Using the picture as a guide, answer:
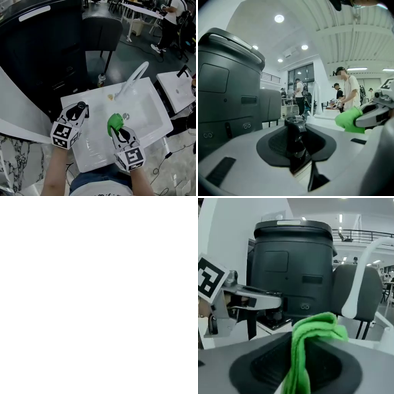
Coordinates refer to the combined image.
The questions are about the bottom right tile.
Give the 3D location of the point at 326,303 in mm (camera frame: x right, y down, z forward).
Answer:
(186, 45, 606)

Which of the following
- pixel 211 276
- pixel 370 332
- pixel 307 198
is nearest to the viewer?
pixel 211 276

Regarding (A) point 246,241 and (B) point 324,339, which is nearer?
(B) point 324,339

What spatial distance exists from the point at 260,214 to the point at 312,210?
4.412m

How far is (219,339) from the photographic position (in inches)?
17.24

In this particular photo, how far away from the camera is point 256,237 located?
58.6 centimetres

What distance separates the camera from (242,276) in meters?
0.546

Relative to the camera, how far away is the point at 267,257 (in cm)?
57.1

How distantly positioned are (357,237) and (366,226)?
76.4cm

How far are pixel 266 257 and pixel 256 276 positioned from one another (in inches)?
5.18

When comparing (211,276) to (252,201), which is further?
(252,201)

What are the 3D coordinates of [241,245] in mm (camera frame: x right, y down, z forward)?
(-306, -269, 490)

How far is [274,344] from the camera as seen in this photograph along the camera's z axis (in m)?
0.085

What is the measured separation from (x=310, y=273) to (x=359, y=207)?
5.971 m

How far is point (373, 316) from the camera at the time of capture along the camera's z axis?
0.678 meters

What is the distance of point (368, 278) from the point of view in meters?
0.608

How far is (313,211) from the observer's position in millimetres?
4426
